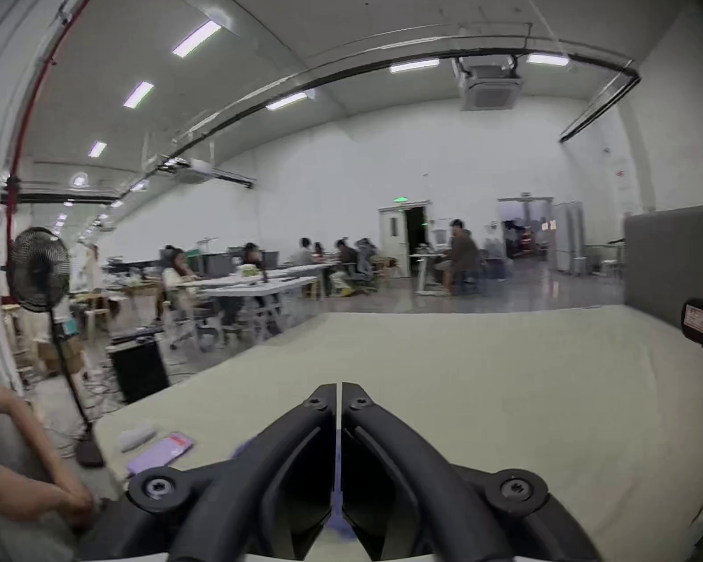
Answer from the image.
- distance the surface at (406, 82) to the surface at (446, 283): 5.41 metres.
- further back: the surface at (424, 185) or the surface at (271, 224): The surface at (271, 224).
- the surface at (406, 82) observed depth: 5.26 metres.
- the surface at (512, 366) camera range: 0.68 metres.
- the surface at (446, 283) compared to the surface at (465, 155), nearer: The surface at (446, 283).
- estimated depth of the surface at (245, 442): 0.45 metres.
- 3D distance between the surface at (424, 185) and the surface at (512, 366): 6.87 metres.
